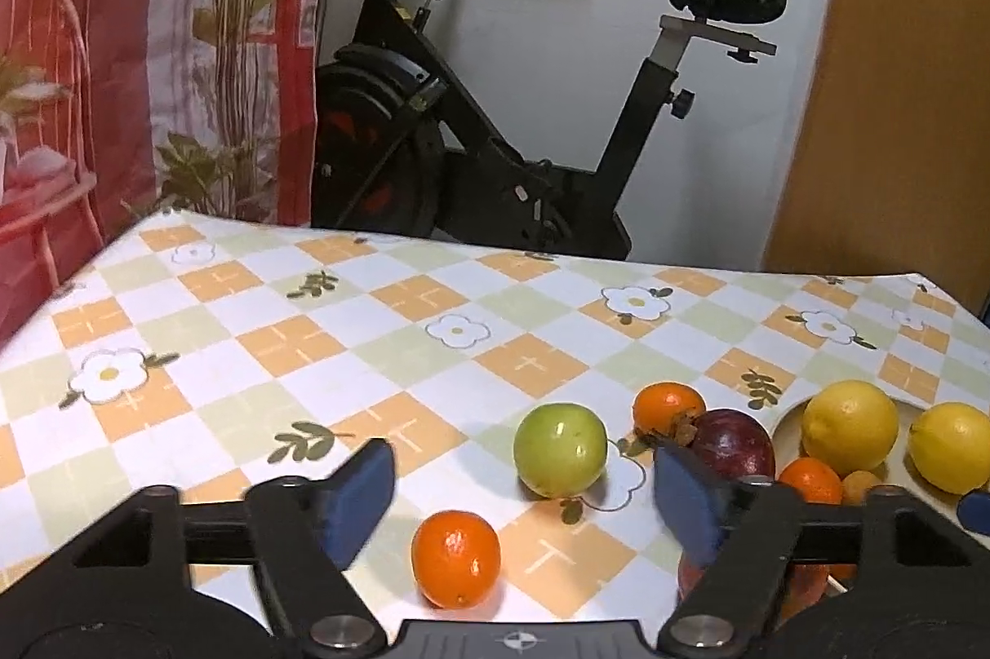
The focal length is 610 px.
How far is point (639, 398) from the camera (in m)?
0.34
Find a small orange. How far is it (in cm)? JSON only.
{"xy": [454, 546], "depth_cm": 22.7}
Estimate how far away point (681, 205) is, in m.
1.35
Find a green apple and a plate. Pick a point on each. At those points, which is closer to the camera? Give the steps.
Green apple: pixel (558, 449), depth ≈ 28.0 cm
Plate: pixel (898, 464), depth ≈ 33.4 cm
Comparison: 28.0 < 33.4
Answer: green apple
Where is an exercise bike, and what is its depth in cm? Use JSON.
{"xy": [386, 96], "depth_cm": 115.4}
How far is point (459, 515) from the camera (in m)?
0.24
